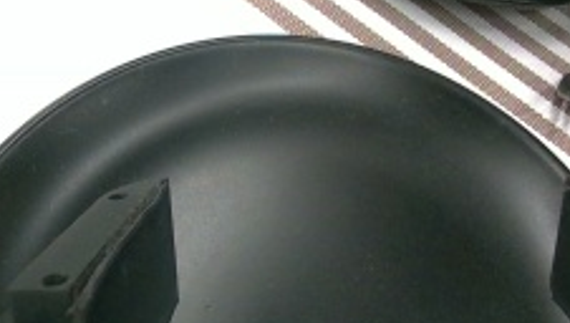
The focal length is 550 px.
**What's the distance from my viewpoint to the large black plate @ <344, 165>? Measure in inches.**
7.7 in

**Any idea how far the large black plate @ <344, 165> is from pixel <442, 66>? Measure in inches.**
3.7 in

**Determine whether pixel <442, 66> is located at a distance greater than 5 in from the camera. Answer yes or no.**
yes

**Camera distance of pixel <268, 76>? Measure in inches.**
7.8 in

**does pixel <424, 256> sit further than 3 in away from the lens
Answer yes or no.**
yes

